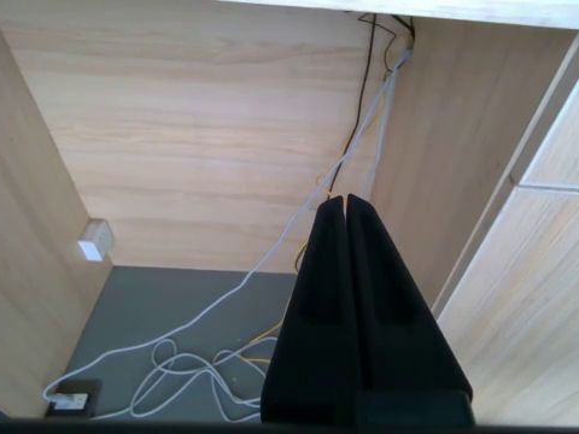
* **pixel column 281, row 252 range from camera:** 113.1 cm.
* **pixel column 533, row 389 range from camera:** 59.0 cm.
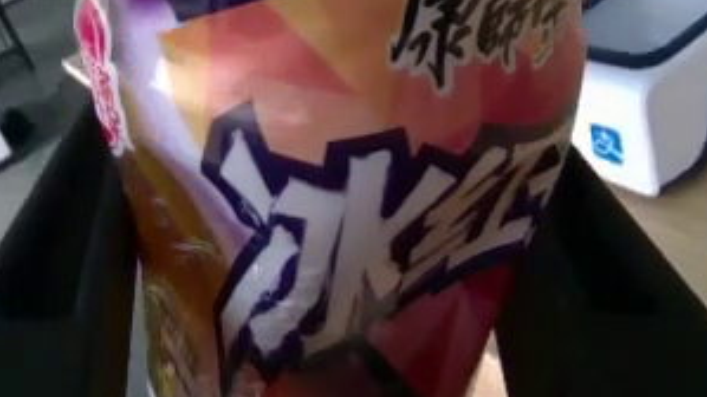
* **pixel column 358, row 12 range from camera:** 6.6 cm.
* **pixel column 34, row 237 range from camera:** 8.7 cm.
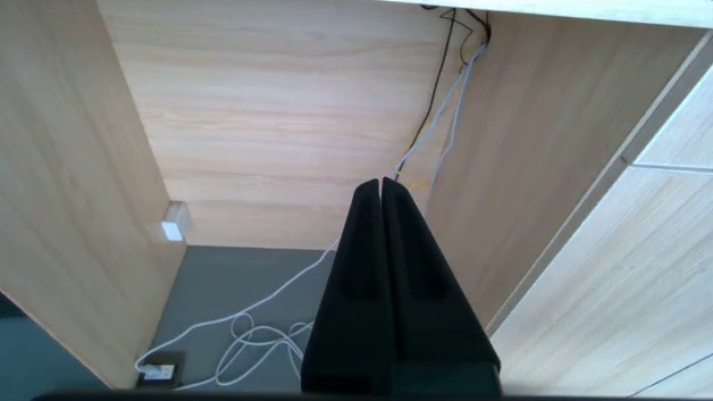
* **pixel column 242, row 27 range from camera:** 73.6 cm.
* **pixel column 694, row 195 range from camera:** 40.8 cm.
